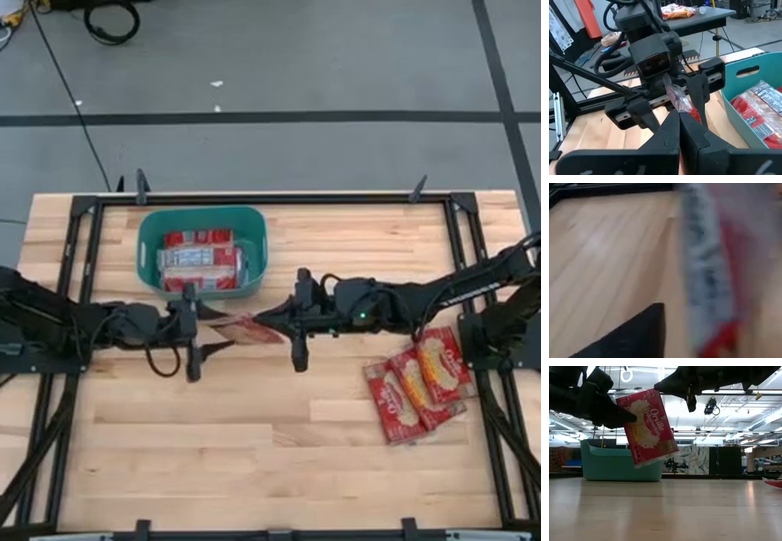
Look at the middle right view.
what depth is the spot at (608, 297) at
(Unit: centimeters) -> 39.0 cm
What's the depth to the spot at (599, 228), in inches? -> 22.0 in
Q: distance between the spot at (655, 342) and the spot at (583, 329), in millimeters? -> 276 mm
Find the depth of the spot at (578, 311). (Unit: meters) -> 0.378 m
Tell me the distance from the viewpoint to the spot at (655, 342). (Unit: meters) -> 0.092 m
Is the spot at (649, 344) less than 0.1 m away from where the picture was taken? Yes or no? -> yes
